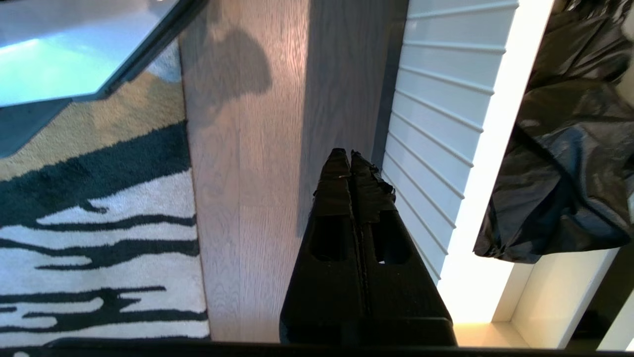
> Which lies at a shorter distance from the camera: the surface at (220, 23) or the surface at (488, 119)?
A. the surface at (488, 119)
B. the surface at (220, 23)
A.
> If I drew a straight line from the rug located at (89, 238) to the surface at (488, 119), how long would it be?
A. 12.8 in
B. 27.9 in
B.
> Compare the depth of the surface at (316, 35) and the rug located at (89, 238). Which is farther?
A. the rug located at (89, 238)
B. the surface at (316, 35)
A.
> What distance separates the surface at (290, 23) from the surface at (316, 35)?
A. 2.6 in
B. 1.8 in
B.
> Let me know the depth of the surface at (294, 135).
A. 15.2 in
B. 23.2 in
B.
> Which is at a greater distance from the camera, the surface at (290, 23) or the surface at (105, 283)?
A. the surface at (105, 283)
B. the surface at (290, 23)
A.
